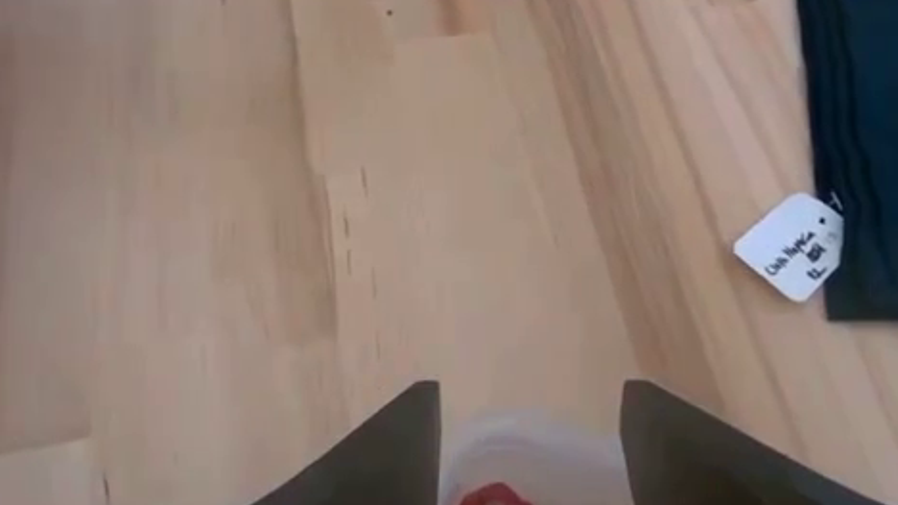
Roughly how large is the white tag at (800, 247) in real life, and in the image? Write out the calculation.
True size ≈ 3.5 cm
Edges: (768, 214), (829, 276)
Apparent size = √((829 - 768)² + (276 - 214)²) = 87 px
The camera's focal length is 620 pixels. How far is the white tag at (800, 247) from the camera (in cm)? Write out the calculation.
Distance from the camera = focal length × true size / apparent size = 620 × 3.5 / 87 = 24.9 cm
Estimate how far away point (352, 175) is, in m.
0.265
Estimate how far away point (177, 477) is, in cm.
21.7
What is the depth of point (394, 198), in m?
0.262
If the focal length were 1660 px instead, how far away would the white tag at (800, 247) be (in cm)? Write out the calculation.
Distance from the camera = focal length × true size / apparent size = 1660 × 3.5 / 87 = 66.8 cm
